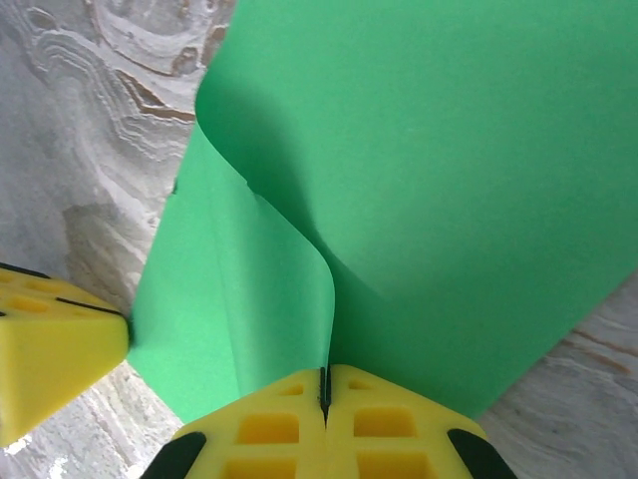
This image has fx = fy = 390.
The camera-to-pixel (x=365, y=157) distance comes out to 83 mm.
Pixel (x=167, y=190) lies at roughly 112 mm from the camera.
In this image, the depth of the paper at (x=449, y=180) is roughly 76 mm.
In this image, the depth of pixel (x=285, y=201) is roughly 94 mm.
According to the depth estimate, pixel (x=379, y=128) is 80 mm from the camera.
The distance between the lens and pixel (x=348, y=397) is 75 mm.
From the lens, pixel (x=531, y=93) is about 67 mm away.
